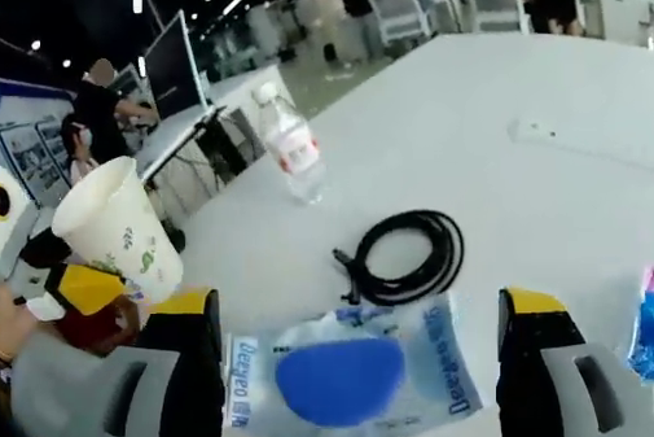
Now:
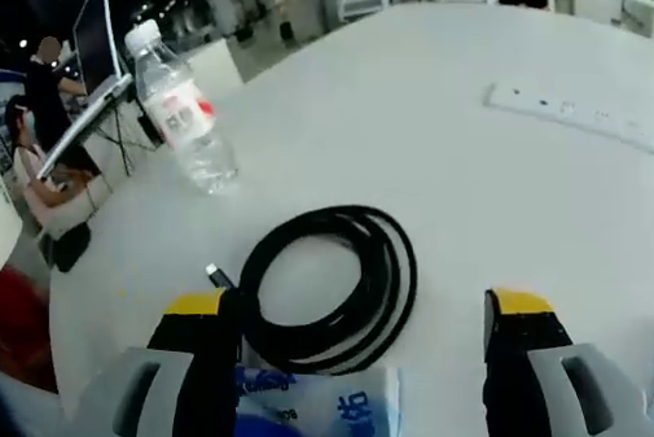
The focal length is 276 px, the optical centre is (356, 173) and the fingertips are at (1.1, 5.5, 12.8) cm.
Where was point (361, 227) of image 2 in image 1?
[433, 223]
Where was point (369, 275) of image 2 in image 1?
[438, 247]
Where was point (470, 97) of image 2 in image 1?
[502, 132]
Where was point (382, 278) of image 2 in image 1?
[445, 248]
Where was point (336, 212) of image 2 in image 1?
[415, 213]
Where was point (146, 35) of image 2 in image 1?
[269, 87]
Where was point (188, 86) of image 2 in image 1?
[305, 129]
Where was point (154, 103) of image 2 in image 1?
[276, 140]
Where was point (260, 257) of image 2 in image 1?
[367, 241]
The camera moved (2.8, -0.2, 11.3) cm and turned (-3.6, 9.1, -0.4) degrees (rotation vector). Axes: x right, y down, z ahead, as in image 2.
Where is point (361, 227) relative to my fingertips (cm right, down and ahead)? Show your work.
In image 1: (433, 223)
Lens distortion: too large to triangulate
Depth by eye ~ 16.7 cm
Right of the camera = (x - centre x) * depth / focal length = (361 - 356) * 16.7 / 276 = 0.3 cm
Down from the camera = (y - centre y) * depth / focal length = (227 - 173) * 16.7 / 276 = 3.3 cm
Offset = (right, down, depth) - fingertips = (0.3, 3.3, 16.7) - (1.1, 5.5, 12.8) = (-0.8, -2.2, 3.9) cm
Would the fingertips close on that exact spot? no
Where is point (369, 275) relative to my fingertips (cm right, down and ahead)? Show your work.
In image 1: (438, 247)
Lens distortion: small
Without the rotation = (438, 247) rotated by (3.6, -9.1, 0.4) degrees = (391, 227)
Shift in y = 227 - 275 = -48 px
Pixels from centre = 227 - 173 = 54 px
Depth = (focal length * move down - pixels from centre * move ahead) / shift = (276 * (-0.2) - 54 * 11.3) / (-48) = (-55.2 - 610.2) / (-48) = -665.4 / (-48) = 13.9 cm
Right of the camera ~ 0.7 cm
Down from the camera ~ 5.4 cm
Offset = (right, down, depth) - fingertips = (0.7, 5.4, 13.9) - (1.1, 5.5, 12.8) = (-0.4, -0.1, 1.1) cm
Would the fingertips close on that exact spot? maybe
